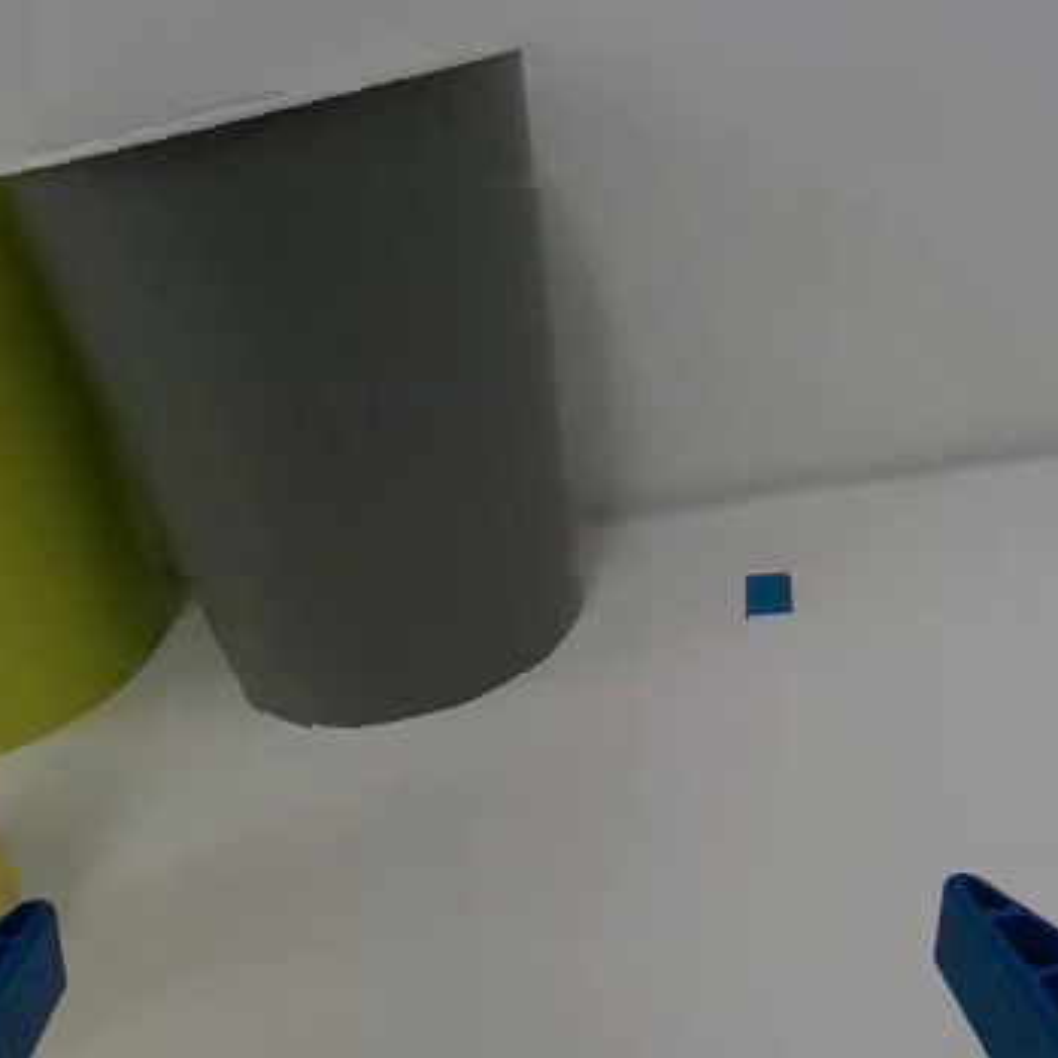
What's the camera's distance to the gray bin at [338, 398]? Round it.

~40 cm

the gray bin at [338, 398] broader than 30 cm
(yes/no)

No

